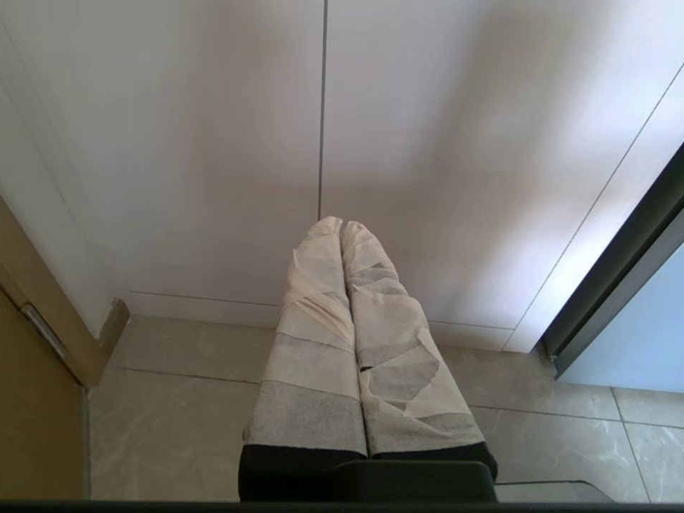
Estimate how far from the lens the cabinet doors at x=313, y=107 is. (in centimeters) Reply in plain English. It's about 70.0 centimeters away.
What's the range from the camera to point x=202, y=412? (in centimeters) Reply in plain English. Its depth is about 101.2 centimeters.
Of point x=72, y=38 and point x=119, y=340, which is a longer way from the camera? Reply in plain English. Point x=119, y=340, by depth.
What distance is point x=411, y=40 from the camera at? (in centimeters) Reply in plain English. Point x=411, y=40 sits about 62.0 centimeters away.
